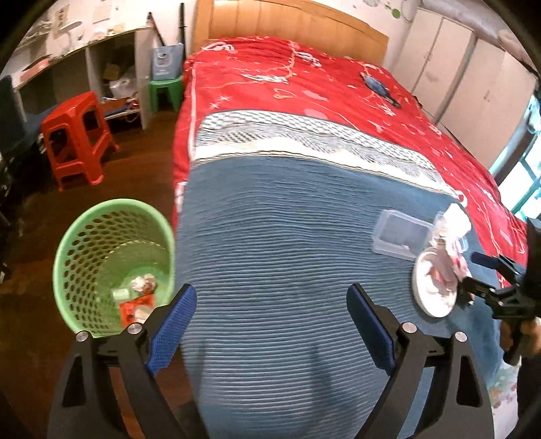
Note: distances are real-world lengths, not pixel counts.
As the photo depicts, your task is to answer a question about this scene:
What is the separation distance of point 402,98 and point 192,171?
1.538 metres

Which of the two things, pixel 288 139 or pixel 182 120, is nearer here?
pixel 288 139

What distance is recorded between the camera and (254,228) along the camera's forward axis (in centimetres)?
22.6

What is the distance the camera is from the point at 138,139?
41.70 inches

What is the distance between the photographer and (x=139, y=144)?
1.037 metres

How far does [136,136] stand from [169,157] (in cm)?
40.1

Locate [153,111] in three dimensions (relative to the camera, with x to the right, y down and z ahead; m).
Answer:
(-0.901, -0.918, 1.241)

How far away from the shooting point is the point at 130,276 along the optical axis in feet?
1.538

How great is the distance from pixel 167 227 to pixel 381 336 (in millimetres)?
335

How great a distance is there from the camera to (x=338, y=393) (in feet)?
0.429

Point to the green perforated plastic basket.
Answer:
[84, 236]

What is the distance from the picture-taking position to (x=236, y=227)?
22.9cm

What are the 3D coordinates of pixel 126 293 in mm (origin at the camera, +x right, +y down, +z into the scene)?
(-339, 150, 391)

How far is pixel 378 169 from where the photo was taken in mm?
359

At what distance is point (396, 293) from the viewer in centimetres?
20.1

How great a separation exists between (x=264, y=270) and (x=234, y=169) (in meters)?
0.159

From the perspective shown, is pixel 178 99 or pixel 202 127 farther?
pixel 178 99
